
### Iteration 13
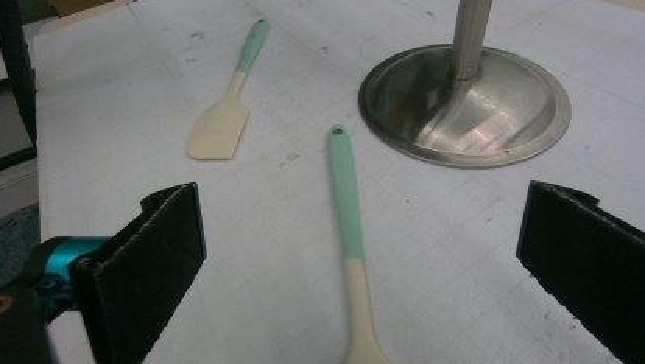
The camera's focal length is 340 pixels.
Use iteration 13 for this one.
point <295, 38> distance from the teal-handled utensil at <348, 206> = 22.6 centimetres

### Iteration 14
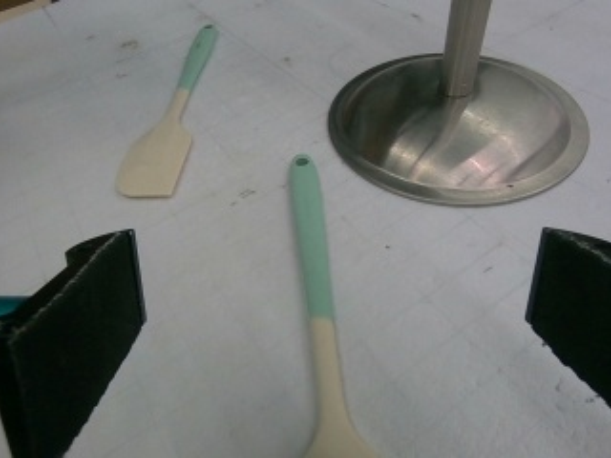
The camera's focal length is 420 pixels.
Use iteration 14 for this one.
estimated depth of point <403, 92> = 26.5 centimetres
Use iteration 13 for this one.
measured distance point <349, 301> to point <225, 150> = 14.4 centimetres
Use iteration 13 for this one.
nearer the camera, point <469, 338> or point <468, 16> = point <469, 338>
